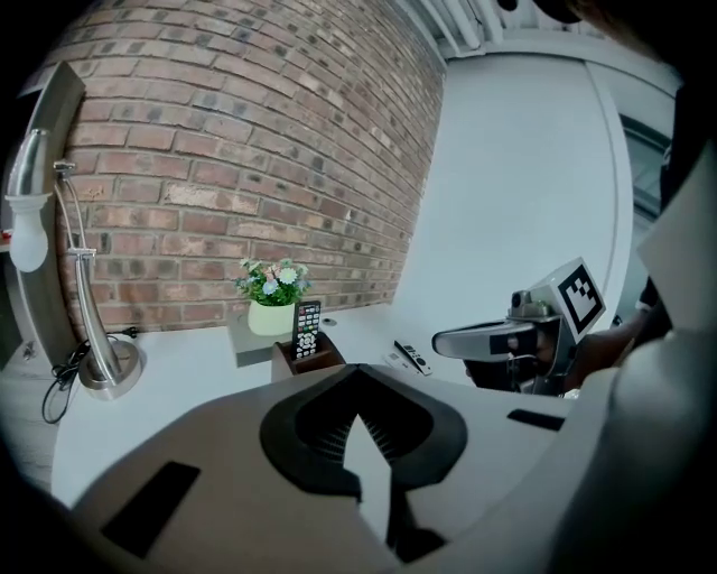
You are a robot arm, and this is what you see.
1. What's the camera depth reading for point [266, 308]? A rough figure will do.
0.37m
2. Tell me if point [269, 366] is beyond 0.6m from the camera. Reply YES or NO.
NO
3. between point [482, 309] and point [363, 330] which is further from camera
Point [482, 309]
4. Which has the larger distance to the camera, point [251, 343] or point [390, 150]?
Point [390, 150]
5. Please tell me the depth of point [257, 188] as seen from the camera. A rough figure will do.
0.37m
